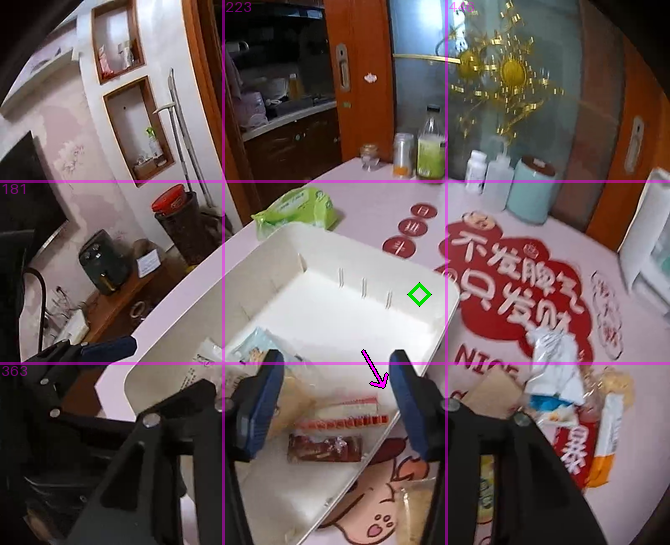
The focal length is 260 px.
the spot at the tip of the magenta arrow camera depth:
269 mm
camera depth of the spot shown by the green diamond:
287 mm
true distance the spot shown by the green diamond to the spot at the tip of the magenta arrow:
114 mm
